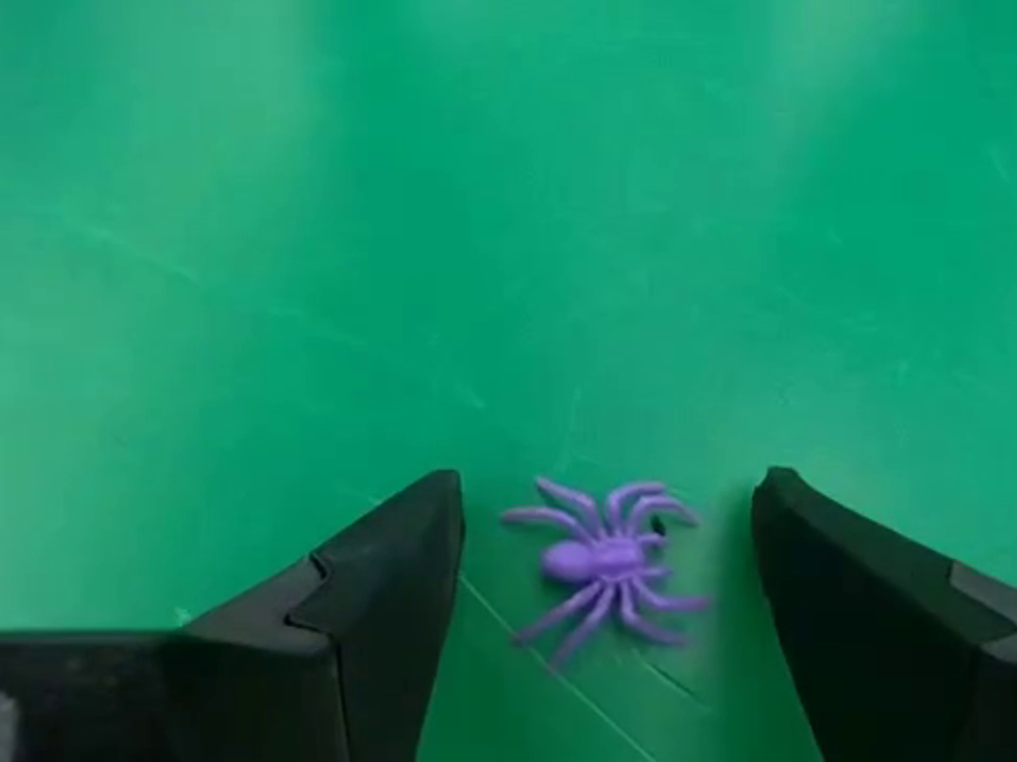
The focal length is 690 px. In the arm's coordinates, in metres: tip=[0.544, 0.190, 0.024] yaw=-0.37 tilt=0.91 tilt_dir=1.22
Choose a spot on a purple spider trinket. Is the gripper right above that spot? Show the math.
Purple spider trinket: at (600, 570)
Where the gripper would land: (611, 506)
Offset right in the picture ≈ -0.002 m
Offset up in the picture ≈ -0.011 m
Picture right, in the arm's axes = (cos(yaw), sin(yaw)) = (cos(-0.37), sin(-0.37)) = (0.932, -0.362)
Picture up, in the arm's axes = (-sin(yaw), cos(yaw)) = (0.362, 0.932)
Move = offset right × picture right + offset up × picture up = -0.002 × (0.932, -0.362) + (-0.011) × (0.362, 0.932) = (-0.006, -0.010) m
New position = tip + move = (0.544, 0.190) + (-0.006, -0.010) = (0.538, 0.180) m
Distance to move = √((-0.006)² + (-0.010)²) = 0.012 m
Lined up (within 0.02 m)? 0.012 < 0.02, so yes
